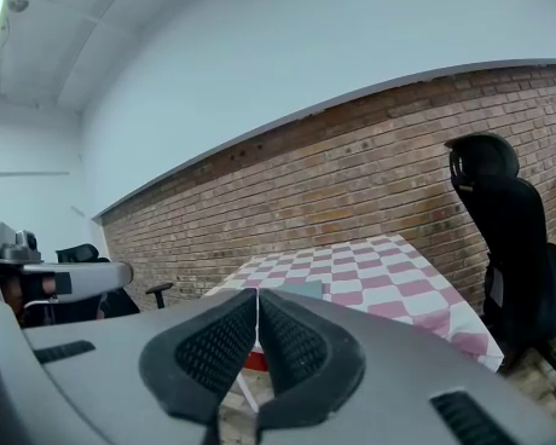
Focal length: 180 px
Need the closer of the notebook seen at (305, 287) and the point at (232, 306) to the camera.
the point at (232, 306)
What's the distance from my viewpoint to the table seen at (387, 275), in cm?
52.1cm
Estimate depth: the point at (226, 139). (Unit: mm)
889mm
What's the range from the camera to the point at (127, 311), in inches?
42.0in
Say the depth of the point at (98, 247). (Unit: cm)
181.8cm
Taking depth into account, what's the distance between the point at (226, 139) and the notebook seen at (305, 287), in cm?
80.5cm
